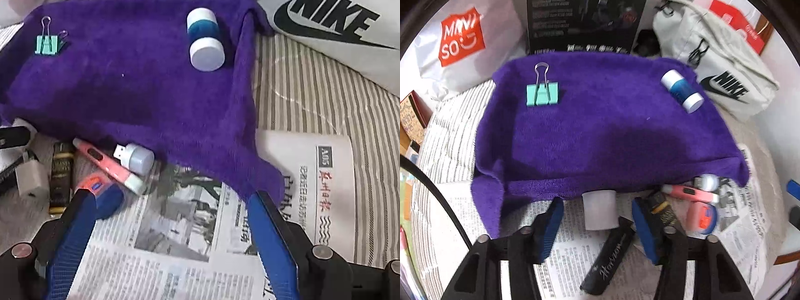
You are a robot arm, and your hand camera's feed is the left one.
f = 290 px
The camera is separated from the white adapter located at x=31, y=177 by 23 centimetres.
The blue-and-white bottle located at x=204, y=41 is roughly 3 centimetres across.
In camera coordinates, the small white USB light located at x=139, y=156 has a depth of 24 centimetres.
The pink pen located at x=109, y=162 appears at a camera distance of 24 centimetres.
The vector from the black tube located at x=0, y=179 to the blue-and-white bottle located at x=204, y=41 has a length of 26 centimetres.
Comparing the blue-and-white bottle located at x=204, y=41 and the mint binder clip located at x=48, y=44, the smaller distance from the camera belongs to the blue-and-white bottle.
